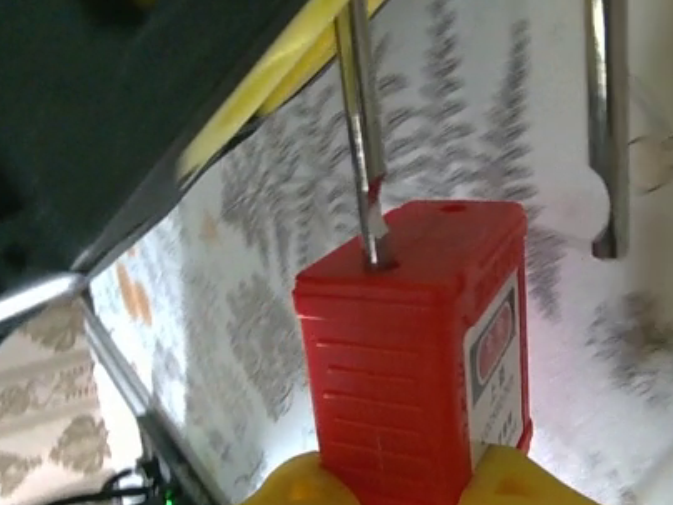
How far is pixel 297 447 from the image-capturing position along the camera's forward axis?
0.23 m

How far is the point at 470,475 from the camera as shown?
81 mm

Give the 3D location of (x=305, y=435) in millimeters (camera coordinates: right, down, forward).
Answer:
(-10, 62, 222)

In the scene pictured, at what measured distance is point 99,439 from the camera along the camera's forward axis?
68.9cm

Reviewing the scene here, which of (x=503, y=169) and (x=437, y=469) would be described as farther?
(x=503, y=169)

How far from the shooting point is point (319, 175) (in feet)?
0.56

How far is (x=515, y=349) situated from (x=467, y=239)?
2.3 centimetres

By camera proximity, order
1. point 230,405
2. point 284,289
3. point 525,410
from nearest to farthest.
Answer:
point 525,410 < point 284,289 < point 230,405

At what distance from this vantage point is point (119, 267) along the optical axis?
430 millimetres

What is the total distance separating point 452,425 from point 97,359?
607mm

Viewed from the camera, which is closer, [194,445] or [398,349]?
[398,349]

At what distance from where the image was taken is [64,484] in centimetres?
67.9

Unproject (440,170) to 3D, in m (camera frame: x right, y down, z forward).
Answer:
(0.021, -0.016, 0.127)

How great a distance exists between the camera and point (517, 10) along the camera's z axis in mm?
101

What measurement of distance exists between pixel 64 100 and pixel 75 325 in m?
0.64

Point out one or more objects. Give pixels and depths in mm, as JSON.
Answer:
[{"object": "red padlock", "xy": [405, 350], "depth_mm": 75}]

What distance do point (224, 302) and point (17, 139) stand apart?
0.694 ft

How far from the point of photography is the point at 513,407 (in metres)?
0.10
